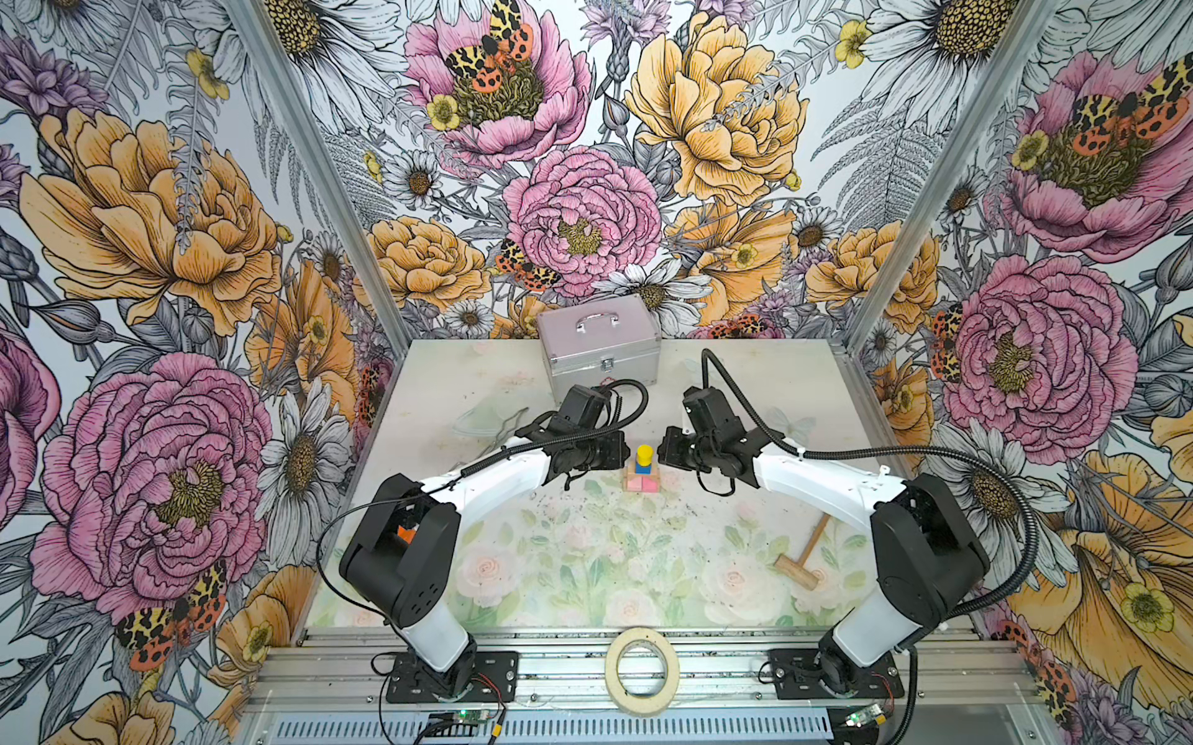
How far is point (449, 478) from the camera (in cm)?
51.5
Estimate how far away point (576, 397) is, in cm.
70.8
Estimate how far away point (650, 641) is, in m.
0.759
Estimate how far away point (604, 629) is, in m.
0.811
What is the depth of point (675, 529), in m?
0.912
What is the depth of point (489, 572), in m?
0.862
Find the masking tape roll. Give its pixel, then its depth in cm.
(617, 688), 71.6 cm
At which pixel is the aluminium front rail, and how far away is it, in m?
(571, 694), 0.744 m
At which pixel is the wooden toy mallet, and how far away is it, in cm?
(795, 571), 84.0 cm
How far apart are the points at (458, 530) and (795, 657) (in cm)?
61.6
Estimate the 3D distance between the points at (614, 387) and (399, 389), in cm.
60.6
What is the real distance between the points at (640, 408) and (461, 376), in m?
0.613
